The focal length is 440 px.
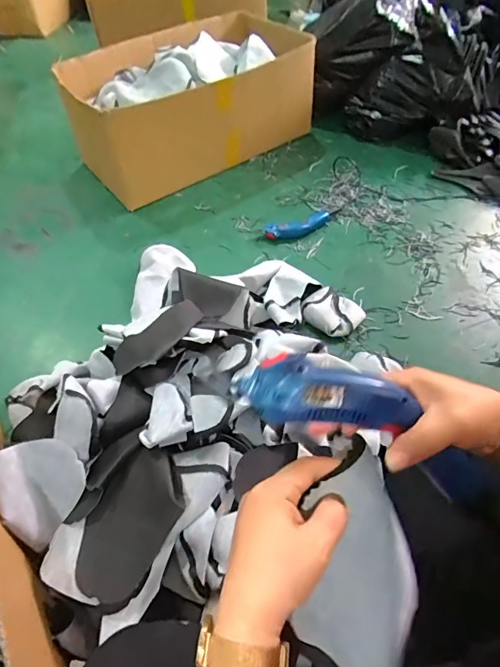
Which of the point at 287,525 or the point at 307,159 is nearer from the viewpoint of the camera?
the point at 287,525

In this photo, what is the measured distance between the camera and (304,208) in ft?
4.740

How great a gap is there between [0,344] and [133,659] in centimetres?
97.5

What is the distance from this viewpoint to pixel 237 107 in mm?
1500

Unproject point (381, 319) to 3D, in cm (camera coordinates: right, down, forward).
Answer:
(33.5, -3.6, 111.4)

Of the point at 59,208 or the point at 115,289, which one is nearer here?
the point at 115,289

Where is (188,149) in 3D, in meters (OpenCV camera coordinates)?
(-0.195, -0.583, 1.375)

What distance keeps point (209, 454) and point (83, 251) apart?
0.852 m

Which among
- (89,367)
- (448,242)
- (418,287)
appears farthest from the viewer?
(448,242)

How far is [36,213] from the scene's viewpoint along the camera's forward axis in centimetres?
139.9

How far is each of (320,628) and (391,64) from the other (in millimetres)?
1830

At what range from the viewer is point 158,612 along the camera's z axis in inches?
23.52

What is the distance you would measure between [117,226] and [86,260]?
0.523 feet

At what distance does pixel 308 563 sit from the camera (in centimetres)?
28.9

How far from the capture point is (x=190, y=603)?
0.617 m

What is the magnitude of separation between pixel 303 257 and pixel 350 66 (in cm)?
92.4

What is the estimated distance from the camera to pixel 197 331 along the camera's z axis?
842 millimetres

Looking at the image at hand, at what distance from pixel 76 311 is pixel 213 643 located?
3.515 ft

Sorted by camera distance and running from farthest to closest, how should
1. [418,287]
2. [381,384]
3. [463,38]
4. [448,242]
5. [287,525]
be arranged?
[463,38] > [448,242] > [418,287] > [381,384] > [287,525]

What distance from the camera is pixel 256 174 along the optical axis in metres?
1.523

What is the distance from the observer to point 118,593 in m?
0.582

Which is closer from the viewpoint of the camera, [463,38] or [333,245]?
[333,245]

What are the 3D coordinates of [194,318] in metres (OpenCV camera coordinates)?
(-0.117, -0.033, 0.917)
